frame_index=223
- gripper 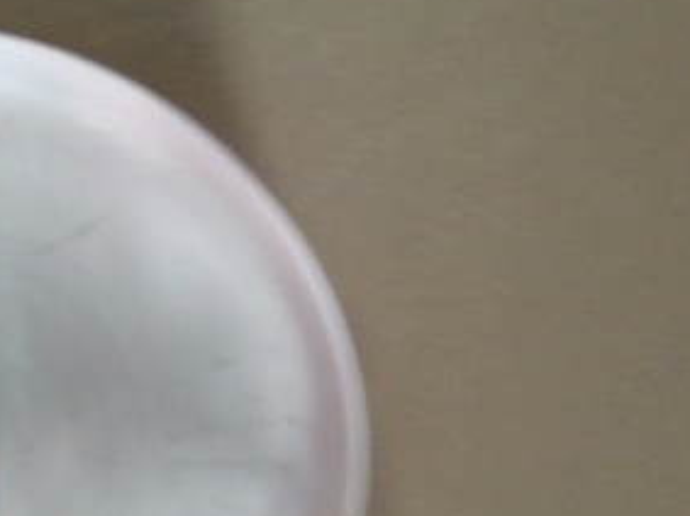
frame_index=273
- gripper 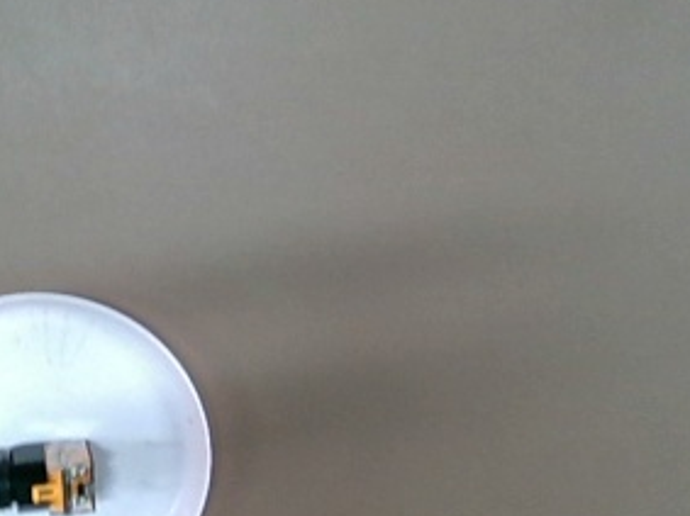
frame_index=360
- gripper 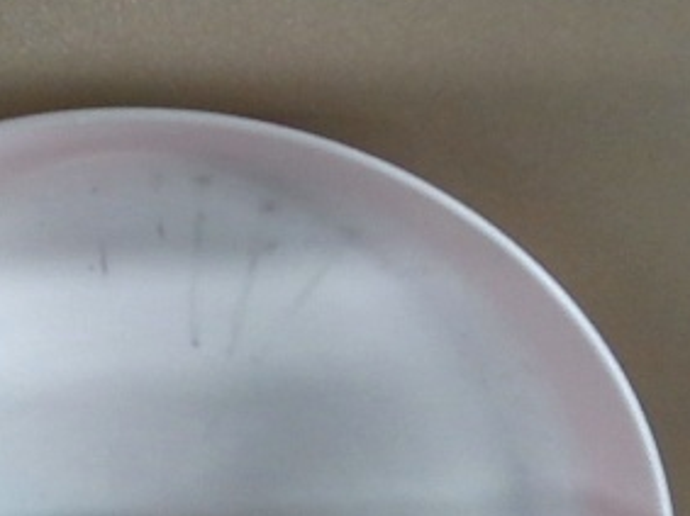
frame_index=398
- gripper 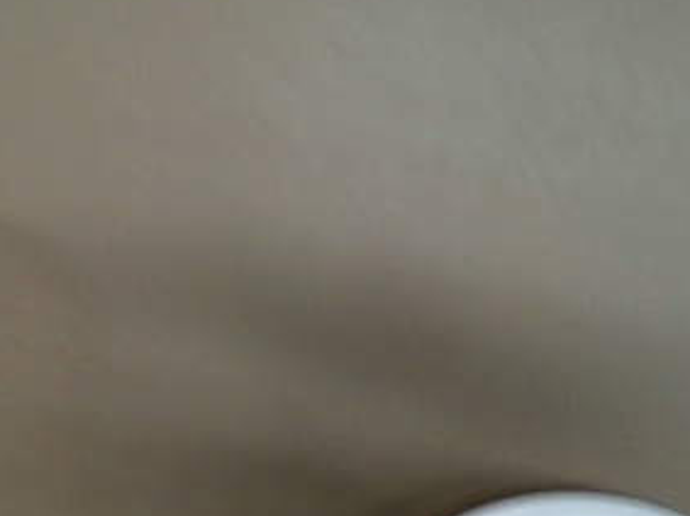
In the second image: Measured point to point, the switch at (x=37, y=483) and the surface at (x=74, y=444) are 3.3 centimetres apart.
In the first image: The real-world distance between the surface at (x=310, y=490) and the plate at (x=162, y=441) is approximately 3.6 centimetres.
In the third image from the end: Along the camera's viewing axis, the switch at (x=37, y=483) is 47.2 centimetres out.
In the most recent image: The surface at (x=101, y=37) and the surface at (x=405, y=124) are 13.3 centimetres apart.
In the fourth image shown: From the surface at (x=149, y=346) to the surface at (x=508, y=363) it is 14.9 centimetres.
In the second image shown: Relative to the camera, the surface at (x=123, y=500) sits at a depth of 51.5 centimetres.
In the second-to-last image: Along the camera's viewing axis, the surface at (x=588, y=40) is 16.2 centimetres out.
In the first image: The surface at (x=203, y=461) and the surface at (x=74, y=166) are 7.4 centimetres apart.
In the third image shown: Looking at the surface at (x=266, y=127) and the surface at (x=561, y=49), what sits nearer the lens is the surface at (x=266, y=127).
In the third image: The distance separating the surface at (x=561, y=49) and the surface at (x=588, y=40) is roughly 0.5 centimetres.
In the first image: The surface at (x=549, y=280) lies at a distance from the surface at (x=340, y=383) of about 5.6 centimetres.
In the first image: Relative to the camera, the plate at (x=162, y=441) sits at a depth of 21.5 centimetres.
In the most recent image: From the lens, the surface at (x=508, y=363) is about 38.5 centimetres away.
